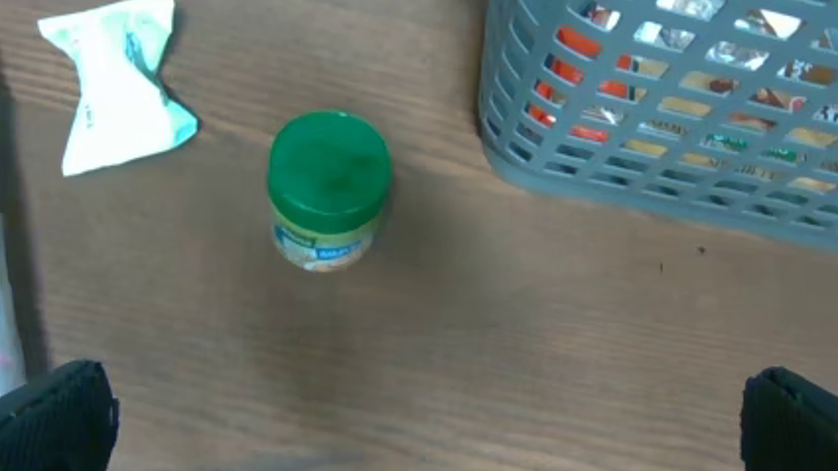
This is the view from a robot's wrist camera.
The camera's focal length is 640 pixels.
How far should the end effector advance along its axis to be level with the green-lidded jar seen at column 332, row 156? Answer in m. 0.243 m forward.
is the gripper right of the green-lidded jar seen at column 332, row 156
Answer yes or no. yes
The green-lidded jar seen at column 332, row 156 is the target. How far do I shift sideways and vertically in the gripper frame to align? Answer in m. 0.052 m left; 0.071 m down.
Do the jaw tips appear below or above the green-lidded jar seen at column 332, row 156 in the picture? Below.
